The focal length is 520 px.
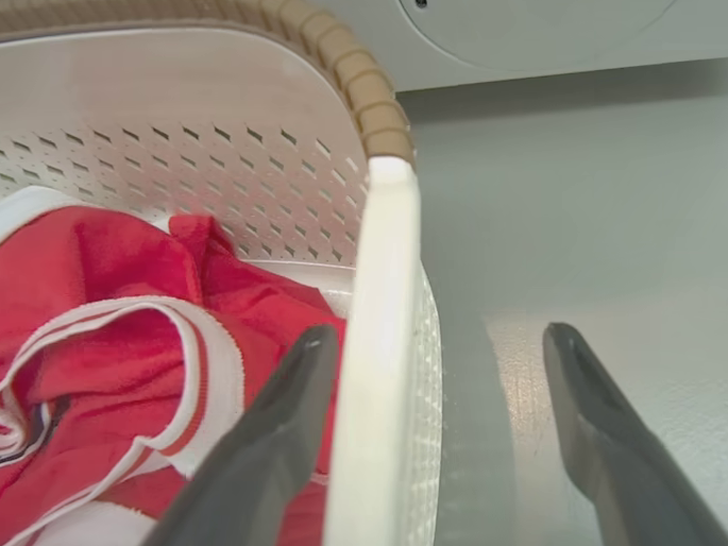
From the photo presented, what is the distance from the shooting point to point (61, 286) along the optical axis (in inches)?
7.37

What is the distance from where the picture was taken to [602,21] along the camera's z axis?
8.60 inches

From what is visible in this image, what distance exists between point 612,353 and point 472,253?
84 millimetres

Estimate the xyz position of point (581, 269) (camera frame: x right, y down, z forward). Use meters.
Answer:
(0.103, -0.002, 0.238)

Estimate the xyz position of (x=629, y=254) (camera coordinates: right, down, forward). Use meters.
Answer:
(0.124, -0.010, 0.232)

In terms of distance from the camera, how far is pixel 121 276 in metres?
0.199

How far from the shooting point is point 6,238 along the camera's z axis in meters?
0.207

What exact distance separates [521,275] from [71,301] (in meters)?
0.179

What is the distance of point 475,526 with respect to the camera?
7.92 inches

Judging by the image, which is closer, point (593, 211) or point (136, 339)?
point (136, 339)

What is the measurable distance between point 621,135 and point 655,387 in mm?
129

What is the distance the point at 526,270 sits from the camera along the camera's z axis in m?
0.247

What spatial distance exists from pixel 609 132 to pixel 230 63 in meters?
0.183

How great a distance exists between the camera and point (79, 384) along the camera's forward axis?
170 millimetres

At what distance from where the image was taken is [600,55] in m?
0.234

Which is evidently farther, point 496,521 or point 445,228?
point 445,228

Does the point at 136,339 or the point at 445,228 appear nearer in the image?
the point at 136,339

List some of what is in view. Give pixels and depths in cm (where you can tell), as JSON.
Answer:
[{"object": "handle", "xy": [379, 328]}, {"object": "basket wall", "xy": [96, 84], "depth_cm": 19.6}]
